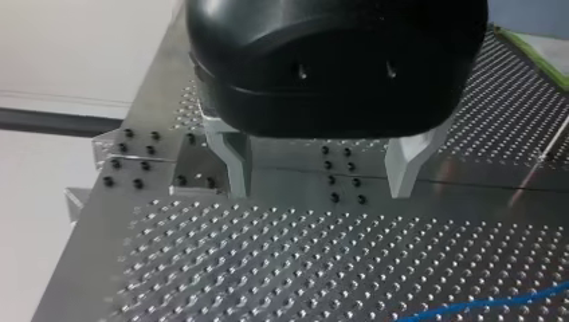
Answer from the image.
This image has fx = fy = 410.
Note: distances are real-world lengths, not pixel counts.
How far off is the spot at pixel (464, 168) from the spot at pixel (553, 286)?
about 19 cm
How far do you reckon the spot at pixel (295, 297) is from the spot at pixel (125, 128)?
about 30 cm
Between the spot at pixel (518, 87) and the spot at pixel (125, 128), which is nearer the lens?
the spot at pixel (125, 128)
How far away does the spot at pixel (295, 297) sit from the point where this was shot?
about 35 cm
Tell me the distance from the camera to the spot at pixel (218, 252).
about 37 cm
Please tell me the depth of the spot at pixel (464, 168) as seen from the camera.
about 55 cm
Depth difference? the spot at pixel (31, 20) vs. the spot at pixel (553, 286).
about 106 cm
